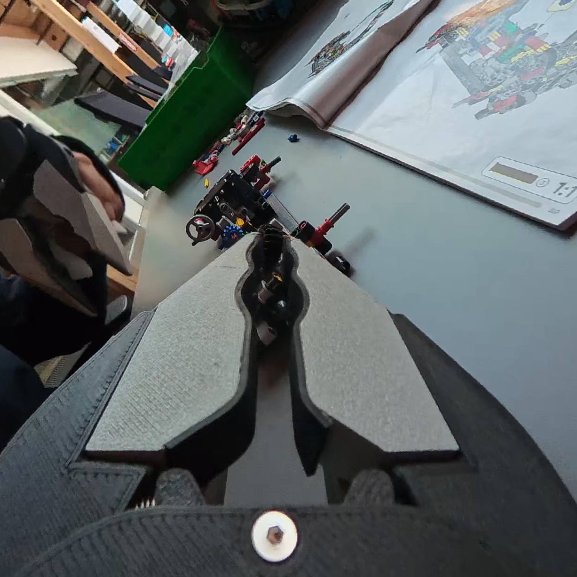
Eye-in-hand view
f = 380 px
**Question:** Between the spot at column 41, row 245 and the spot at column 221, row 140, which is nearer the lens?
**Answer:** The spot at column 41, row 245.

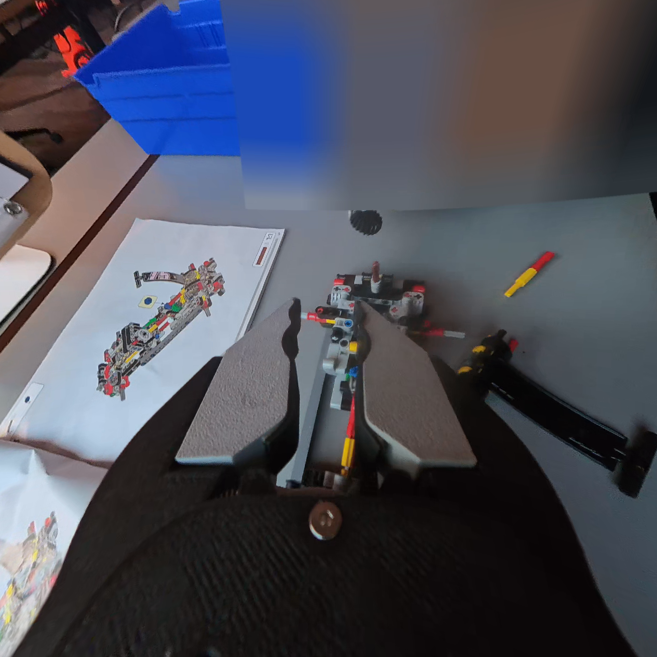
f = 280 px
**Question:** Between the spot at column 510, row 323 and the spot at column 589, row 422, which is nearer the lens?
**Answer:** The spot at column 589, row 422.

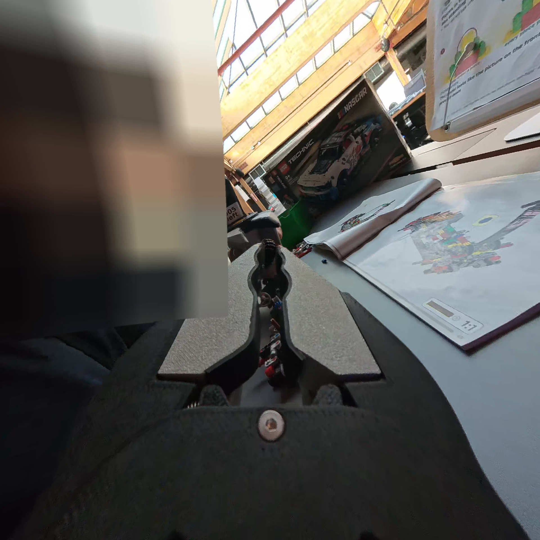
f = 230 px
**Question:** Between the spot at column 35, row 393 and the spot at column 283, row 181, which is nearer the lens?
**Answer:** The spot at column 35, row 393.

